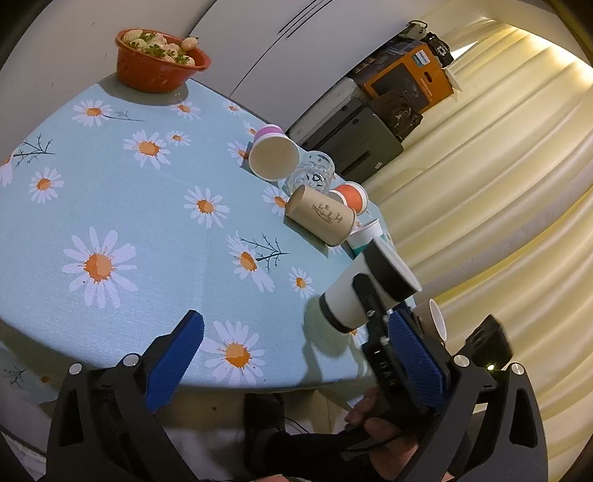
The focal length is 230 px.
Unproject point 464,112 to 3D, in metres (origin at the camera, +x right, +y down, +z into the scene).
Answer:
(1.012, -0.788, 0.957)

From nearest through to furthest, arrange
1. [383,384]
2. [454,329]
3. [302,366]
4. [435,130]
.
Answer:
1. [383,384]
2. [302,366]
3. [454,329]
4. [435,130]

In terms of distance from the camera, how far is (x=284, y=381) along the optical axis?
187 millimetres

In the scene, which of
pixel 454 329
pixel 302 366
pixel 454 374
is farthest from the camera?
pixel 454 329

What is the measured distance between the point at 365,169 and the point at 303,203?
117.6cm

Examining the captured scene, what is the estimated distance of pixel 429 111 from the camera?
46.35 inches

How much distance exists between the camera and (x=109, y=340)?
10.7 centimetres

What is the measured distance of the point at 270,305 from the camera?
0.229 metres

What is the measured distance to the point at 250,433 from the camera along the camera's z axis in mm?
432

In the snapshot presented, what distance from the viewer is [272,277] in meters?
0.253

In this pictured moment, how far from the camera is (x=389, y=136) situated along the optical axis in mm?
1149

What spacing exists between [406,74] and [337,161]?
2.439 ft

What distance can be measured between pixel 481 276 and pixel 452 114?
100.1 cm

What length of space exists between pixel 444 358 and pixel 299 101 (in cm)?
169.4

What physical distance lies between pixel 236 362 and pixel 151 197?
17.2cm

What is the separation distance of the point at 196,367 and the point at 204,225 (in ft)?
0.453

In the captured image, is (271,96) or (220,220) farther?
(271,96)

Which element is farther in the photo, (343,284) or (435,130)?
(435,130)

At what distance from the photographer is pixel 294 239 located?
32.1cm

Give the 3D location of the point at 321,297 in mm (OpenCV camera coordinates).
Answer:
(27, 61, 244)

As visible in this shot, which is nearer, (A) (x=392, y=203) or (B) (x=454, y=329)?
(B) (x=454, y=329)

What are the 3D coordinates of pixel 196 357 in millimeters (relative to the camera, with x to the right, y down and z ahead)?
(-76, 88, 148)

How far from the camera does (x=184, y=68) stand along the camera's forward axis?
0.775 ft
